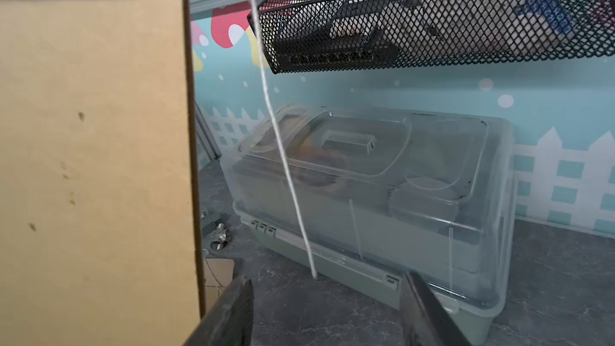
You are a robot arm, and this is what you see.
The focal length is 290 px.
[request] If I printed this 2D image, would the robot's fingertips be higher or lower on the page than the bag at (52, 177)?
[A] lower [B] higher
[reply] [A]
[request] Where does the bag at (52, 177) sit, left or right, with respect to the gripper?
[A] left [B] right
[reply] [A]
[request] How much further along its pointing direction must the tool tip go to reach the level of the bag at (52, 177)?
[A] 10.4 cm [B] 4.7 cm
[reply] [B]
